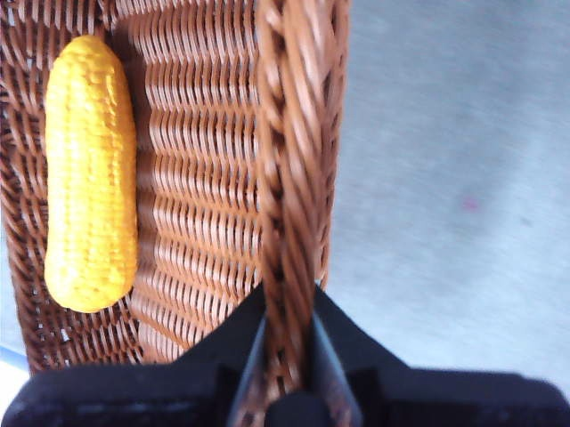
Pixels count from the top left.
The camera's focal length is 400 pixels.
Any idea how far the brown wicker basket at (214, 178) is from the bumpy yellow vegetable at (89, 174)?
65 millimetres
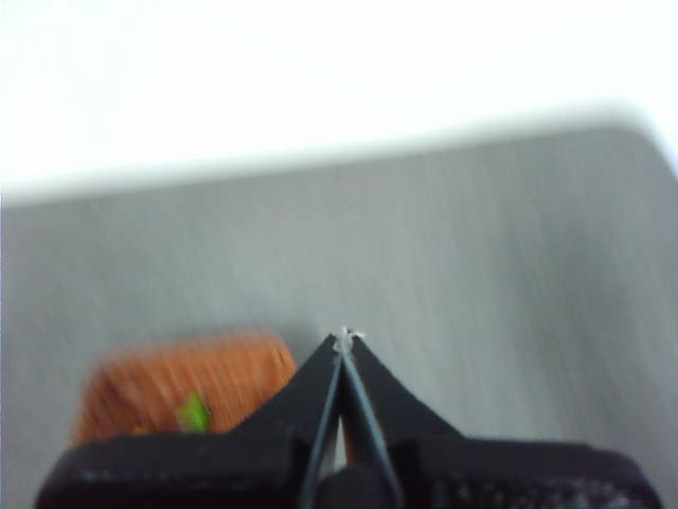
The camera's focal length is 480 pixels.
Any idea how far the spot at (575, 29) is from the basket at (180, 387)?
571 millimetres
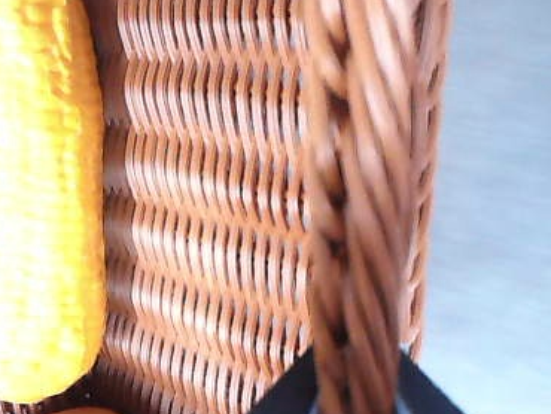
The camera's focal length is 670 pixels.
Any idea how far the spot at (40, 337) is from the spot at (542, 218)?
202 millimetres
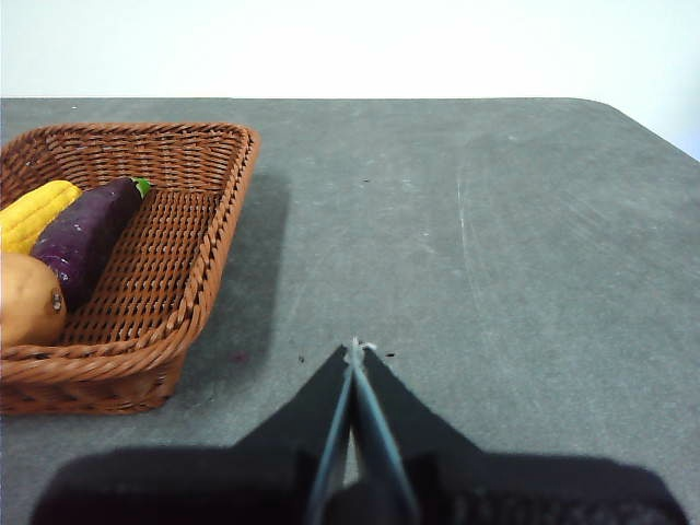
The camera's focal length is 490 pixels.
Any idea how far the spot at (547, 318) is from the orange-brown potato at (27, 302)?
293 millimetres
